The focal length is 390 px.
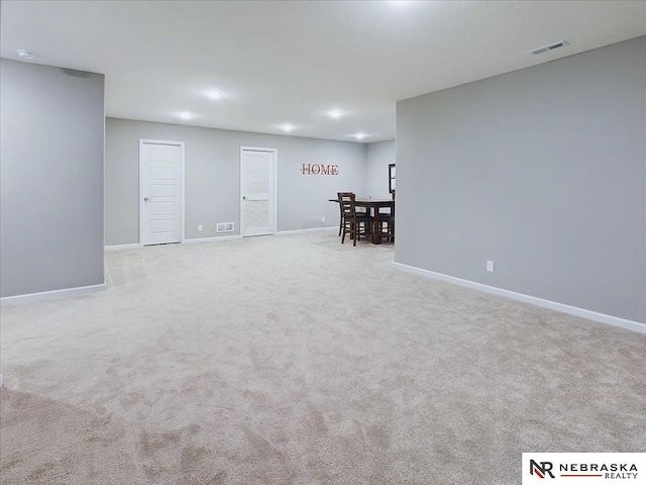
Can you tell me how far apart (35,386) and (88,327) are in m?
1.06

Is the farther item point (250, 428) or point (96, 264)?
point (96, 264)

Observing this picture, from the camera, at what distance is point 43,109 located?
3.98m

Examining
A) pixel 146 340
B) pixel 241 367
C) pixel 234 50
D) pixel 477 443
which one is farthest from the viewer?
pixel 234 50

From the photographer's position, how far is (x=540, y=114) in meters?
3.86

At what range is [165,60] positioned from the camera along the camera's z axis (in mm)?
3883

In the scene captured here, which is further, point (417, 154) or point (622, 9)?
point (417, 154)

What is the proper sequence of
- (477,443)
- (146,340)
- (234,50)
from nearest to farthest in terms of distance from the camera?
(477,443), (146,340), (234,50)

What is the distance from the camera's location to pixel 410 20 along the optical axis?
2.94m

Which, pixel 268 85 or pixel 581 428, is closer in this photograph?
pixel 581 428

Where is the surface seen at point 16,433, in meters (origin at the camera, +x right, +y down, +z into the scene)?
(-1.42, 0.89, 1.81)

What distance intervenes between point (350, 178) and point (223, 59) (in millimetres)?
6830

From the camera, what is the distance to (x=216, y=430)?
6.05 feet

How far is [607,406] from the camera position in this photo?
2066mm

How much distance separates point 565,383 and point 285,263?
4.30 meters

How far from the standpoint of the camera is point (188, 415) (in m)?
1.97

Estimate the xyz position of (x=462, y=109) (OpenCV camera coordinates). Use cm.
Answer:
(168, -160, 467)

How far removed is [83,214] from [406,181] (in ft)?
13.4

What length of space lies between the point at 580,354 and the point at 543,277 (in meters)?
1.30

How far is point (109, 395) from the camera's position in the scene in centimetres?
216

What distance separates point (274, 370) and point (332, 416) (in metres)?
0.63

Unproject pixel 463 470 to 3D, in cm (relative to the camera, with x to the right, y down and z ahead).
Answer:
(58, 94, 160)

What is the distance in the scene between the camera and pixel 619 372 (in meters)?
2.46
